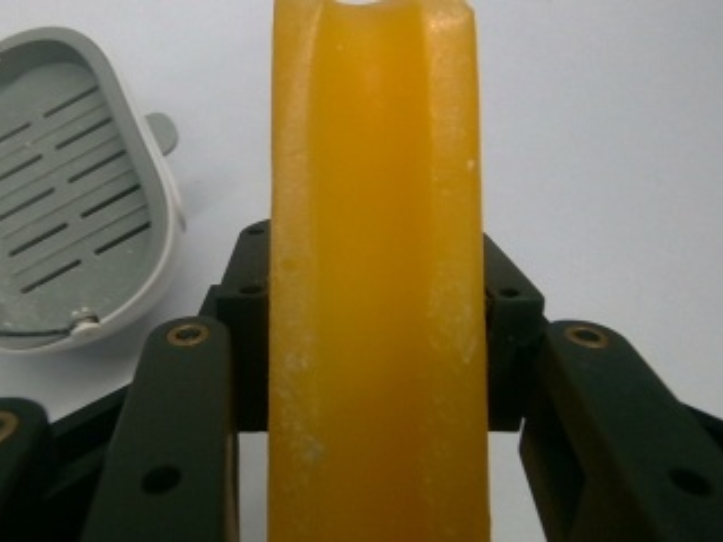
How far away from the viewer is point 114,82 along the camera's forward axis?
0.584ft

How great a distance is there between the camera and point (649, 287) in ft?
0.851

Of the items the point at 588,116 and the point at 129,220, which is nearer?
the point at 129,220

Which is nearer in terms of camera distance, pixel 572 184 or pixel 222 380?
pixel 222 380

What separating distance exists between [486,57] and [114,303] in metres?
0.242

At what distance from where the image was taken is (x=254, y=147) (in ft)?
0.793

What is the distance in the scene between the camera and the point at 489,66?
286mm

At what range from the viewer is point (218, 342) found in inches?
2.92

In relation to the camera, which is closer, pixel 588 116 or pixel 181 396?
pixel 181 396

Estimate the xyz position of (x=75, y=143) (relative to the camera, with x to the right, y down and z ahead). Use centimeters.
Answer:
(-11.3, -5.1, 18.6)

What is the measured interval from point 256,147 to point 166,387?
7.71 inches

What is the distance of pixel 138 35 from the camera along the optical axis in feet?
0.819

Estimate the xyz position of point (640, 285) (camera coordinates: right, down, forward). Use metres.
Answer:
(0.141, 0.008, 0.259)

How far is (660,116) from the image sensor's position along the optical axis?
0.298 m

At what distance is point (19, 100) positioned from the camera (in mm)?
192

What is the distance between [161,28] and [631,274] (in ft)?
0.910

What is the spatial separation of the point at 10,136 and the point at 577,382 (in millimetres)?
222
